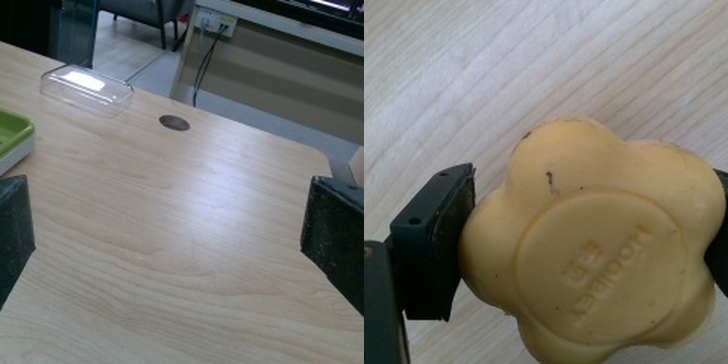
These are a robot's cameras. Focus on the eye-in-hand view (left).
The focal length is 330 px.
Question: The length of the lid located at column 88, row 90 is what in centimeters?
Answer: 13 cm

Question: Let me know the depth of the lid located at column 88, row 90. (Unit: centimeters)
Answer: 49 cm

